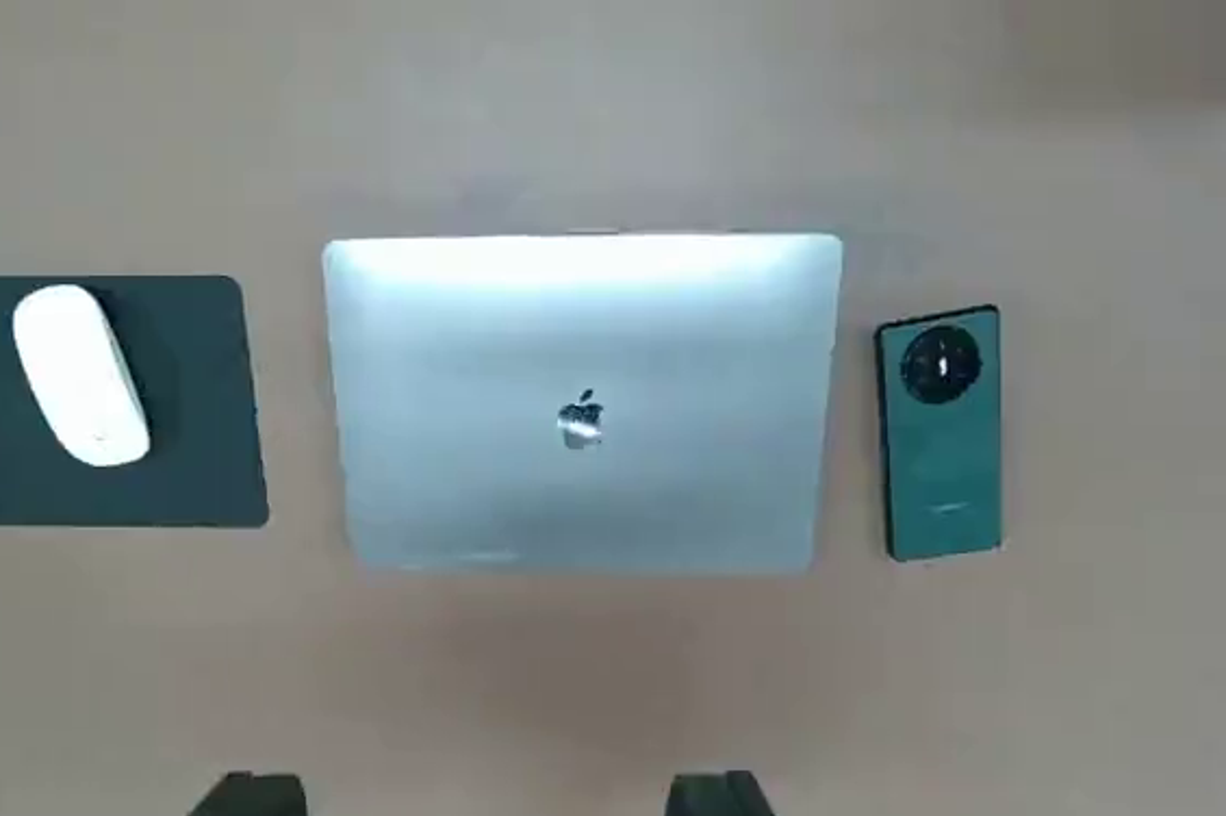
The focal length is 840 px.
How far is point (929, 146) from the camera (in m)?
0.477
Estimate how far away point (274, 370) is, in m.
0.531
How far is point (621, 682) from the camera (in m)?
0.601
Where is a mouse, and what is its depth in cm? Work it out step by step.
Position in the image: (79, 378)
Edge pixels: (45, 287), (112, 465)
Span in pixels = √((112 − 45)² + (465 − 287)²) = 190 px
True span ≈ 11.3 cm
Depth = focal length × true span ÷ span in pixels = 840 × 11.3 ÷ 190 = 50.0 cm
